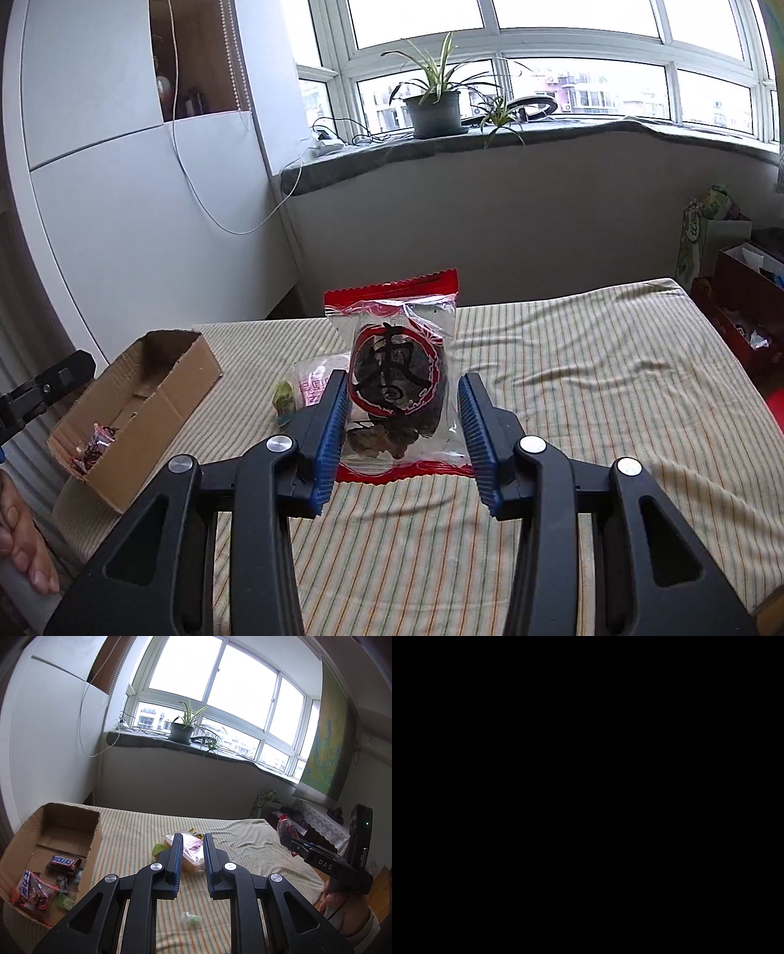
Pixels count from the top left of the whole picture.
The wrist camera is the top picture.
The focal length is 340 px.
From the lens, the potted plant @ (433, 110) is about 27.4 inches away.
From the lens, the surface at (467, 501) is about 8.4 inches away.
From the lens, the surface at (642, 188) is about 23.6 inches away.
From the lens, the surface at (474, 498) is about 8.5 inches away.
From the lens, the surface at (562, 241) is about 28.5 inches away.
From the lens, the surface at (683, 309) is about 11.7 inches away.
